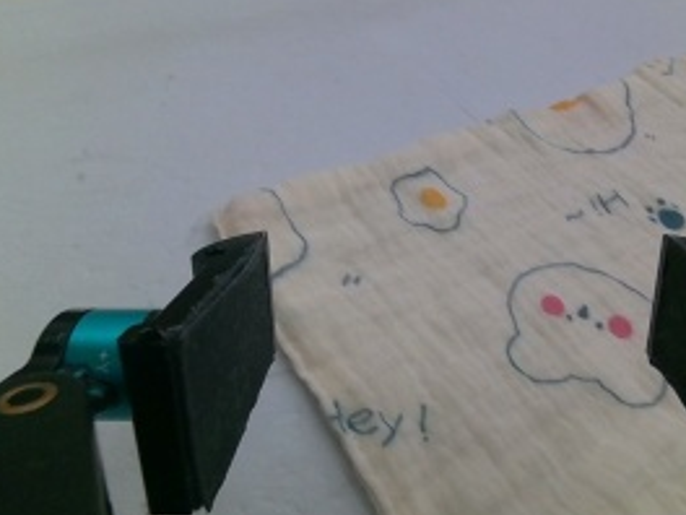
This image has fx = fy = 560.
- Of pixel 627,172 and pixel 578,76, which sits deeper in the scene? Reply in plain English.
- Pixel 578,76 is farther.
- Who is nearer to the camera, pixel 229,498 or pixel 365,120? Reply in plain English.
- Pretty sure it's pixel 229,498.
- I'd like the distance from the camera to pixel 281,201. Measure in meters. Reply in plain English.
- Estimated at 0.193 meters.
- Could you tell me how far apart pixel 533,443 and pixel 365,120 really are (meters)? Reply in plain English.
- Estimated: 0.138 meters.
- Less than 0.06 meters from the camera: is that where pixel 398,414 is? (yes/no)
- No.
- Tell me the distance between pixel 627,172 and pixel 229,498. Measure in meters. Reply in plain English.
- approx 0.193 meters
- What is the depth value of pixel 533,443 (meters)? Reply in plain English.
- 0.145 meters from the camera.
